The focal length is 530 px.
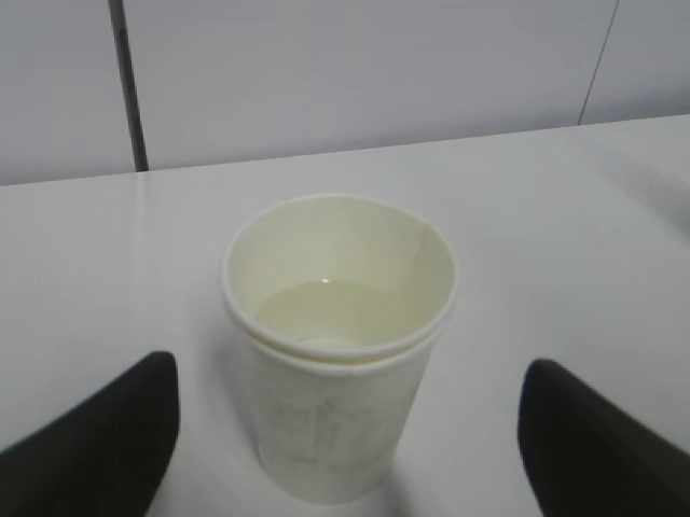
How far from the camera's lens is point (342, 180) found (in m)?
0.37

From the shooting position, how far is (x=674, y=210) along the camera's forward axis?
36.7cm

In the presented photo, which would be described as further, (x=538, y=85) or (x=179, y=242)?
(x=538, y=85)

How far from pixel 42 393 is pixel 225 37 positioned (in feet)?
0.76

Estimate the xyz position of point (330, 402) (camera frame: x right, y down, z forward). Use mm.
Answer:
(-4, 42, 137)

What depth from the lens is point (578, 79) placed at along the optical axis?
1.551 feet

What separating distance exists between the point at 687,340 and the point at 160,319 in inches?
9.83

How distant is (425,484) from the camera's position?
0.18 m

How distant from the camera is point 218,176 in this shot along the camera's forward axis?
14.18 inches

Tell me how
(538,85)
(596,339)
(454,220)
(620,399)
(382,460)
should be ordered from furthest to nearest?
(538,85) > (454,220) > (596,339) > (620,399) > (382,460)

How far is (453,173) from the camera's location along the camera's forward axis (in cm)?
38.9

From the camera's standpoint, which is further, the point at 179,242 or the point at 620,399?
the point at 179,242

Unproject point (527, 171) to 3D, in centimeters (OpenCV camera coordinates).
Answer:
(13.8, -5.2, 40.2)

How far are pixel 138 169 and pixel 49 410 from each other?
0.20 m

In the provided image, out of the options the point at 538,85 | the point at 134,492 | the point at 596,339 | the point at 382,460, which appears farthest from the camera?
the point at 538,85

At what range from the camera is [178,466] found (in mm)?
184

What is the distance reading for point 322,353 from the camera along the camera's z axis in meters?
0.13

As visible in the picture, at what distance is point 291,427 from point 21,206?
247 millimetres

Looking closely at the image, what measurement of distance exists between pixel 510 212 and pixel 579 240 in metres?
0.04

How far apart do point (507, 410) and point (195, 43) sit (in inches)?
10.77

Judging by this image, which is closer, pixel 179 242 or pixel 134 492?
pixel 134 492

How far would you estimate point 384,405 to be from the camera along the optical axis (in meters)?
0.14

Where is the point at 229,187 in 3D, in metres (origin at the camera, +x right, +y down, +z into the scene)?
(-0.076, -0.035, 0.347)
